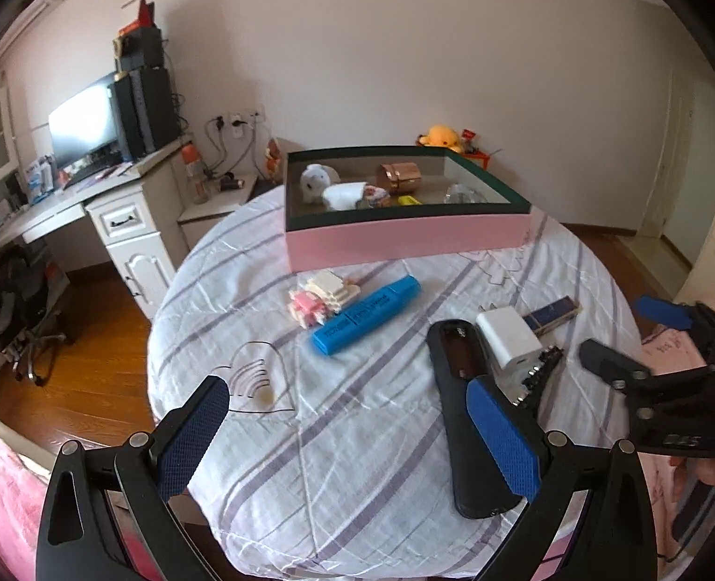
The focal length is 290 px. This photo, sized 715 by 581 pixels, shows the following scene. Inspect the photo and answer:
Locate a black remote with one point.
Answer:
(461, 410)

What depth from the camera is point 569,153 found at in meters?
1.381

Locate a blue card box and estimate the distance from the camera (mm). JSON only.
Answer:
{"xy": [551, 315], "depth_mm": 217}

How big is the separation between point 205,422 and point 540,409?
20.6 centimetres

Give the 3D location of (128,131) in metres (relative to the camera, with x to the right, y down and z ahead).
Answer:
(-0.860, -0.614, 0.707)

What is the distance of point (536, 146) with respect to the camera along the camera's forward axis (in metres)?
1.349

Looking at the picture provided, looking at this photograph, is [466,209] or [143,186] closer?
[466,209]

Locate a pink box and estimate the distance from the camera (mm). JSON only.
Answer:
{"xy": [406, 238], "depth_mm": 280}

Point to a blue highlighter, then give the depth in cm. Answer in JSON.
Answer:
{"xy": [367, 314], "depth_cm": 22.1}

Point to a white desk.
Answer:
(95, 208)

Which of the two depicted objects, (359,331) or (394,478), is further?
(359,331)

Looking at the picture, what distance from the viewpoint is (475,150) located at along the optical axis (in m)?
1.244

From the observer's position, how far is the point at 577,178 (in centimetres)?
150.8

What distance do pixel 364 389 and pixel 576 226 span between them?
8.176 feet

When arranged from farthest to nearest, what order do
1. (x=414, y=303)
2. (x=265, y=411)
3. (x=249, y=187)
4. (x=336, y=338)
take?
(x=249, y=187), (x=414, y=303), (x=336, y=338), (x=265, y=411)

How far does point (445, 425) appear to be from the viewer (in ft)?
0.525

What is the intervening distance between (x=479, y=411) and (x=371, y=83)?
4.576ft

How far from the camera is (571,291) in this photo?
0.255m

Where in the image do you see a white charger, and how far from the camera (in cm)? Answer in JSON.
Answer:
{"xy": [509, 338], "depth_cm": 19.2}

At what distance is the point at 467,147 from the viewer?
1252mm

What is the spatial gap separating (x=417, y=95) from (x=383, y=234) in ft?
4.136

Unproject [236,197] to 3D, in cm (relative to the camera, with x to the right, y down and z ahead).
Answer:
(-49.5, -38.5, 107.3)

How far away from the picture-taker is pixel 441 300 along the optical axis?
24.9cm
